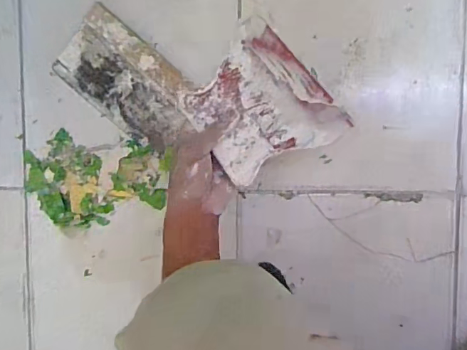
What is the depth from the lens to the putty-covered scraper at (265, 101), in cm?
46.8
